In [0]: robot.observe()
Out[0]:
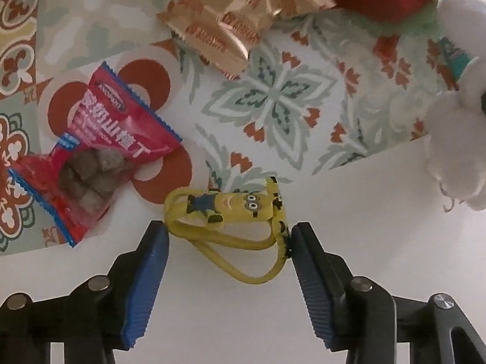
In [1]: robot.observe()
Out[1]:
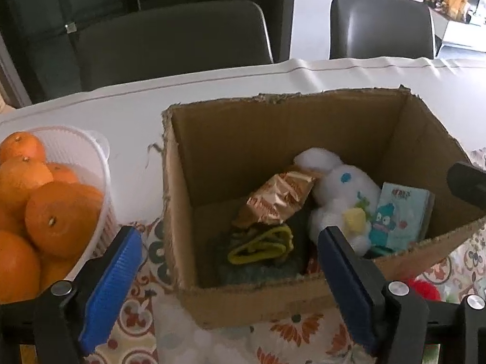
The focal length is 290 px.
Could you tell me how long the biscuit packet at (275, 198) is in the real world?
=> close to 8.0cm
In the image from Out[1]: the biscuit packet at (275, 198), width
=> I'd estimate 3.7cm.
